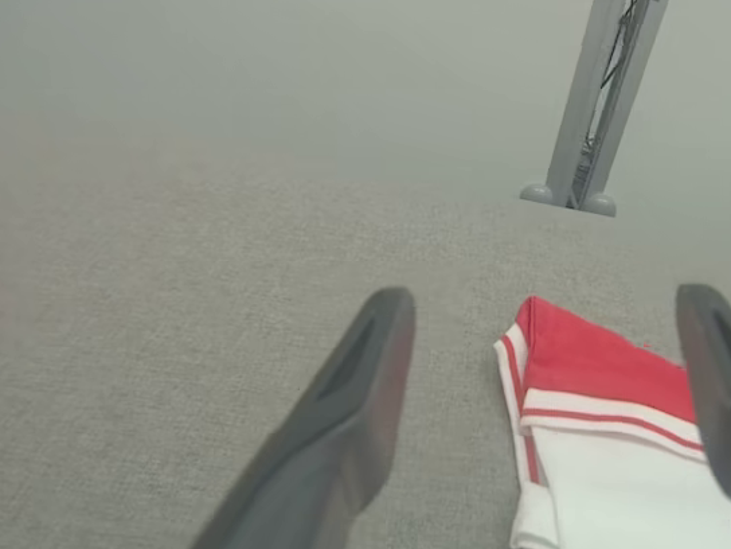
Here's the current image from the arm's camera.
How far does the spot at x=292, y=193 lie from the point of view of this shot?
=> 41.0 cm
Depth reading at the spot at x=645, y=467?
=> 22.5 cm
closer one? the spot at x=22, y=38 / the spot at x=550, y=416
=> The spot at x=550, y=416
Could you figure out which of the spot at x=42, y=86 and the spot at x=278, y=259 is farther away?
=> The spot at x=42, y=86
How far from the camera would you say the spot at x=192, y=201 is?
=> 39.2 cm
what's the real distance the spot at x=292, y=193 to the spot at x=550, y=416
=> 22.3 cm
Estimate, in the real 3D scene, the distance from the spot at x=645, y=467 to the spot at x=192, y=201.
=> 27.6 cm
